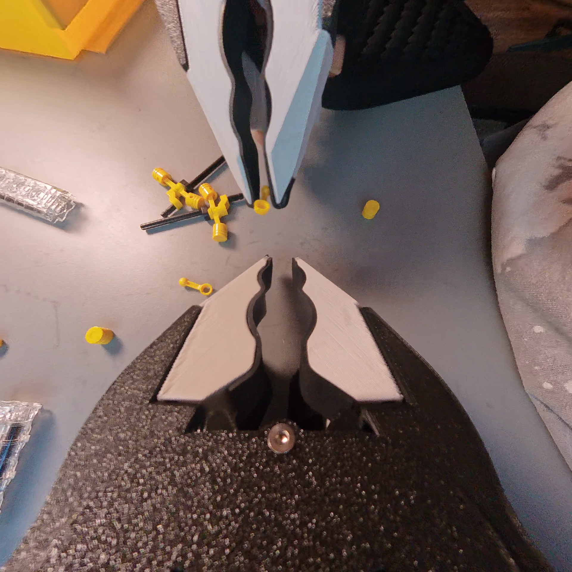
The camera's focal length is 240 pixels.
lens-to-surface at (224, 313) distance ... 0.093 metres.
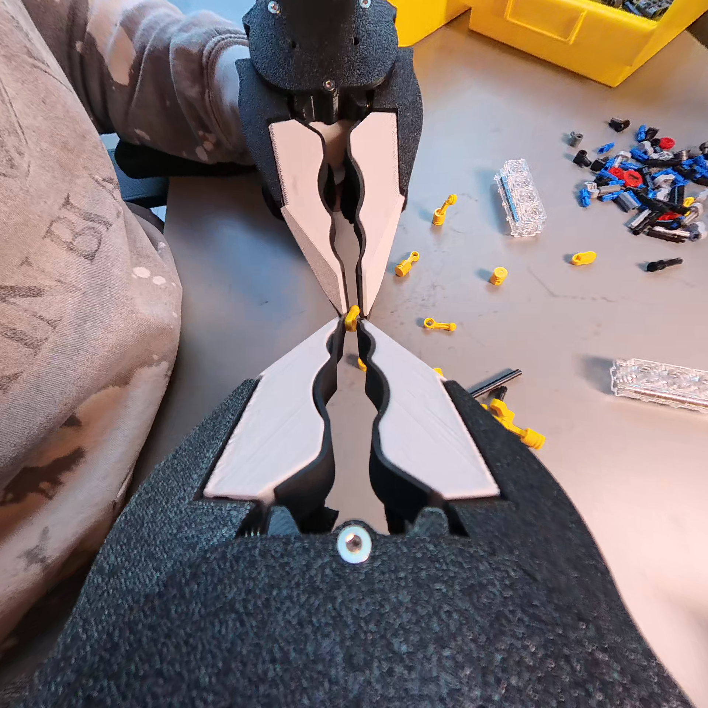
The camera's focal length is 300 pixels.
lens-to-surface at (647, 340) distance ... 0.204 metres.
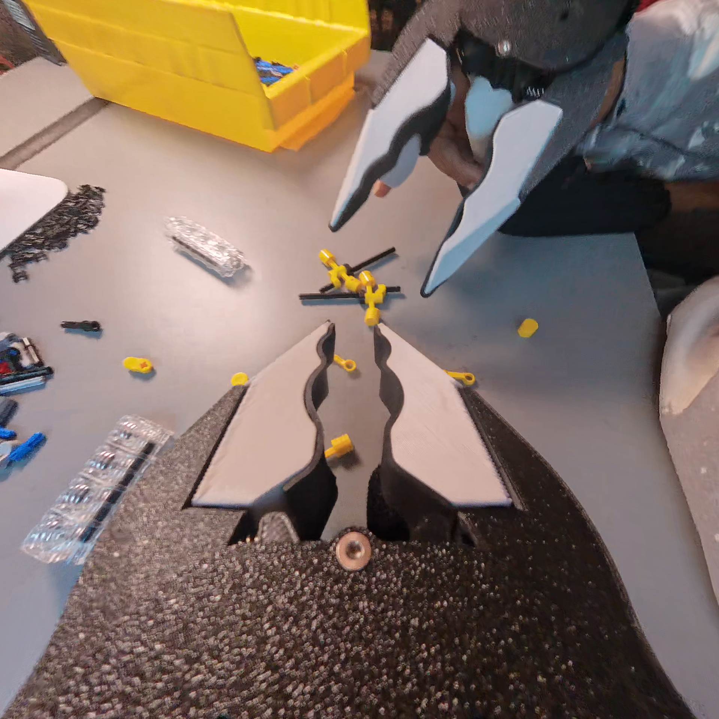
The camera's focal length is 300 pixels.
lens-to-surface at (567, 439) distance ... 0.177 metres.
